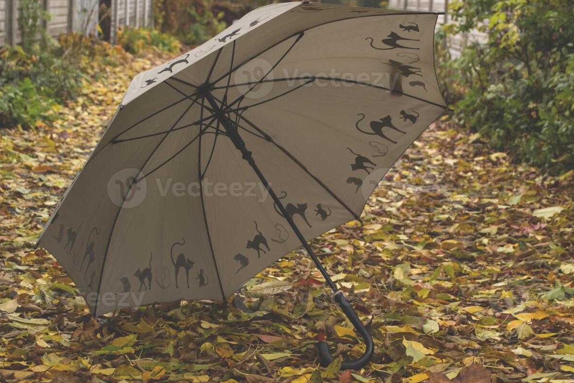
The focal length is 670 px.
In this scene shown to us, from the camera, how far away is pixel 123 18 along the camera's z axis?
15.3m

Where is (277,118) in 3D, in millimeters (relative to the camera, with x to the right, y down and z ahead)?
(-38, -302, 2803)

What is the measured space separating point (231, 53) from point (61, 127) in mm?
5360

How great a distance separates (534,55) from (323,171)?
4154mm

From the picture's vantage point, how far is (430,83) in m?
2.82

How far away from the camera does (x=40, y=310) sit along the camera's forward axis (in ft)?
10.2

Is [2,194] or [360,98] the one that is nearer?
[360,98]

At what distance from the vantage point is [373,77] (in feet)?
9.12

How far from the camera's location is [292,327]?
2945 mm

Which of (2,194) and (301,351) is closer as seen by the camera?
(301,351)

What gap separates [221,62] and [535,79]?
435 cm

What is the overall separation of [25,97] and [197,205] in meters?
5.29

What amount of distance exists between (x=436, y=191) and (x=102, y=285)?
3.46 m

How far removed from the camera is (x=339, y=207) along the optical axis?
9.43 ft

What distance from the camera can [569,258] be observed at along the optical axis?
12.5 feet

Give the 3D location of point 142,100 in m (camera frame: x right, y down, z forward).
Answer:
(-0.49, -0.31, 2.28)

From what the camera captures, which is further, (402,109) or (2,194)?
(2,194)

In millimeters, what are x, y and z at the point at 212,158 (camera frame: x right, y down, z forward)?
(-307, -134, 2782)

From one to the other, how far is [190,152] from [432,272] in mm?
1606

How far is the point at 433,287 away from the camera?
3.36 m

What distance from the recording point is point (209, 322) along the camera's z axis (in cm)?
301
